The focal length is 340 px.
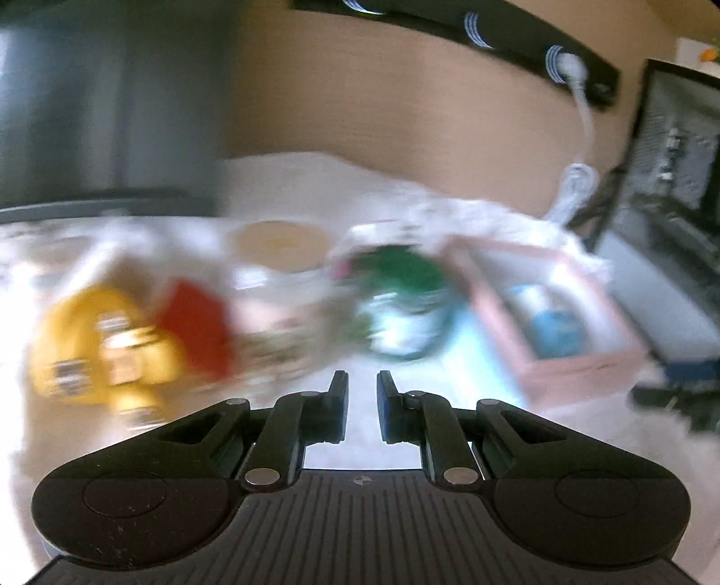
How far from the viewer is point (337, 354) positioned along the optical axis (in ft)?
0.91

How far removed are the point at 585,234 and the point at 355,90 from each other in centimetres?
43.1

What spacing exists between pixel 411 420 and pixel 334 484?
0.04m

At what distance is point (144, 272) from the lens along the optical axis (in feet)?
0.77

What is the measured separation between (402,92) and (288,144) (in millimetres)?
156

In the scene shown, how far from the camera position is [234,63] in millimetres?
207

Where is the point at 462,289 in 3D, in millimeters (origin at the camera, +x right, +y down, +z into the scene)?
(97, -7, 311)

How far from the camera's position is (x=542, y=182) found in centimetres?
45.5

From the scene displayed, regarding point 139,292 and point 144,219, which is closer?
point 139,292

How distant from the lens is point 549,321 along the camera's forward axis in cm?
29.7

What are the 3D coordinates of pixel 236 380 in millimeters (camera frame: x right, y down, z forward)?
(-91, 62, 229)

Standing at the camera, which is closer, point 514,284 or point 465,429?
point 465,429

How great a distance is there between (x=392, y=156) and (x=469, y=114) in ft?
0.40

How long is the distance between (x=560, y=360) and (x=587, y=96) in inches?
16.73

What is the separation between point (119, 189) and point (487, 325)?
1.150 ft

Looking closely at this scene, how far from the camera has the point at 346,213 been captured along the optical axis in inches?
14.77

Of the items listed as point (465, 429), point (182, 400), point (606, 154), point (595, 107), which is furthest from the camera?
point (606, 154)

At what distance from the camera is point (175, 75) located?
0.657ft

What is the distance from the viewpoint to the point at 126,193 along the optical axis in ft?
0.79

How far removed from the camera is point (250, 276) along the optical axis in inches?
8.15

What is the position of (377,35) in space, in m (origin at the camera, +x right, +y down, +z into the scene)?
(0.019, -0.310, 0.308)

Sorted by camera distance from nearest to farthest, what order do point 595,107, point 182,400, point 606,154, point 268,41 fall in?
point 182,400, point 268,41, point 595,107, point 606,154

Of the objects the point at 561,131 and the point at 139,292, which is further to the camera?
the point at 561,131
